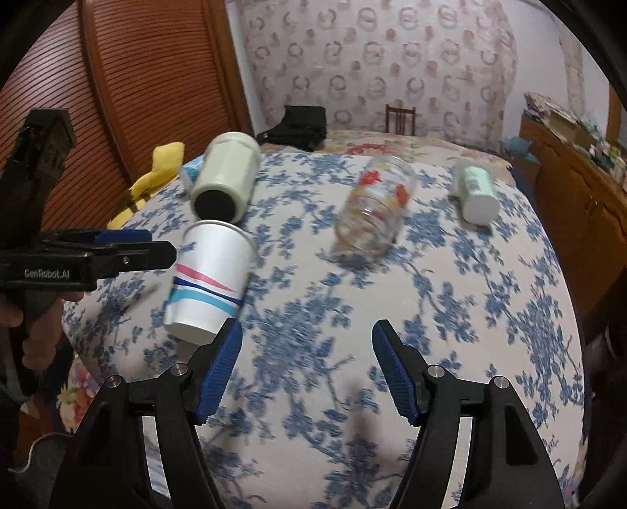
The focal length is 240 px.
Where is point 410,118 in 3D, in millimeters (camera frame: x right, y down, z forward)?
(850, -1157, 1607)

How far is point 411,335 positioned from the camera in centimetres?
16.3

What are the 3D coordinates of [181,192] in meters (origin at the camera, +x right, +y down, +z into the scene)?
(-0.238, -0.127, 0.401)

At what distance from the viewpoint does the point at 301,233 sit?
26.1cm

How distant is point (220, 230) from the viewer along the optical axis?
0.18 meters

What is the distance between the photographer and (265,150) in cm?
110.5

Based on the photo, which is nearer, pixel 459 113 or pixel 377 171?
pixel 377 171

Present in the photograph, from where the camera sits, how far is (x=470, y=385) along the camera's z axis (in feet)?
0.21

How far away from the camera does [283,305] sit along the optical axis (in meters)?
0.20

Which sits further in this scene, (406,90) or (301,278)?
(406,90)

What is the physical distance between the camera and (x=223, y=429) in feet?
0.43

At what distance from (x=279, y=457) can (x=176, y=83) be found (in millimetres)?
1260

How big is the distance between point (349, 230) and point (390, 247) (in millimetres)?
50

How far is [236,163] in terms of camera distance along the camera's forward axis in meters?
0.28

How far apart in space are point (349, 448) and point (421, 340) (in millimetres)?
93

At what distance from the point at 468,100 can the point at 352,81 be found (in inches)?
37.87

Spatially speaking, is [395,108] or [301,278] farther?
[395,108]

